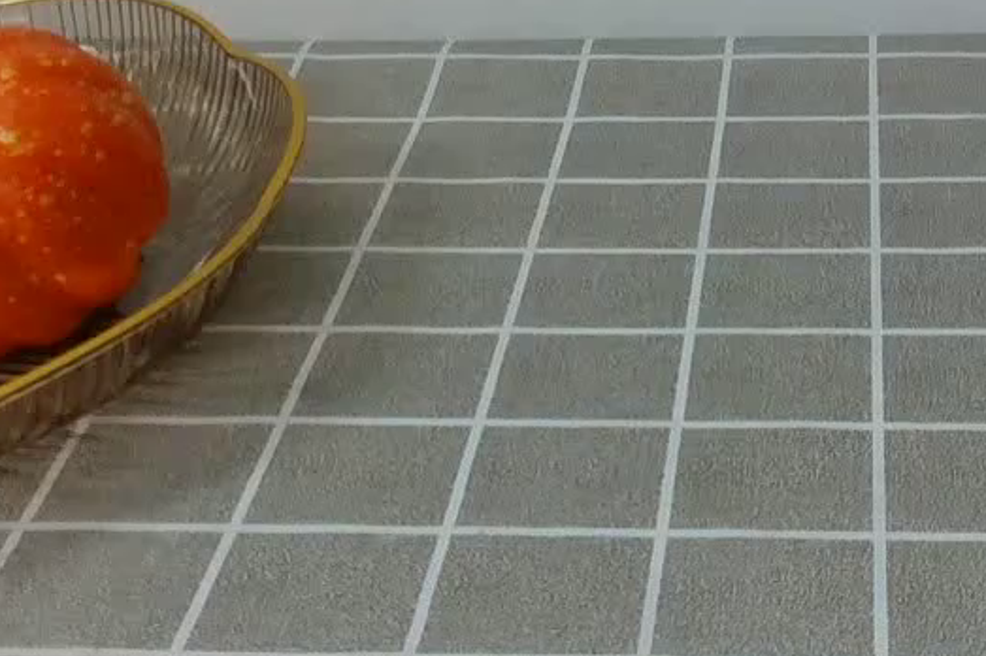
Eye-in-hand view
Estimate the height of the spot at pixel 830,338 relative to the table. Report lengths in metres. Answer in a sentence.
Measured up from the table, the spot at pixel 830,338 is at 0.000 meters.
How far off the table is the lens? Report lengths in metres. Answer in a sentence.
The camera is 0.246 meters above the table.
